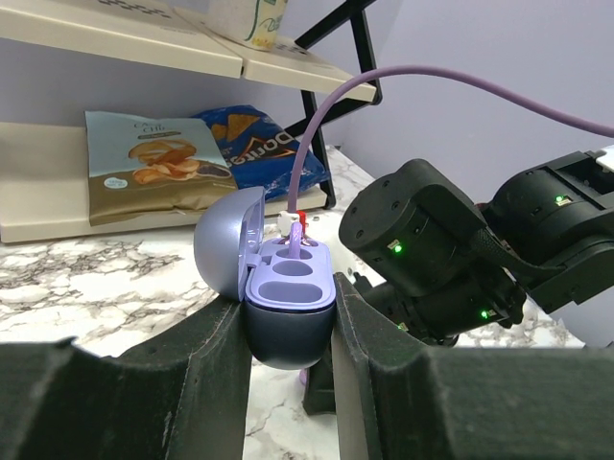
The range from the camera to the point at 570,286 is 0.21 m.
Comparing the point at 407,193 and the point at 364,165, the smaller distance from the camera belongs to the point at 407,193.
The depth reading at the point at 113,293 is 0.39 m.
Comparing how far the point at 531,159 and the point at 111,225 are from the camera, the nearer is the point at 111,225.
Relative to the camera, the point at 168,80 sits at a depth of 0.65 m.
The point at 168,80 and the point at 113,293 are 0.42 m apart.
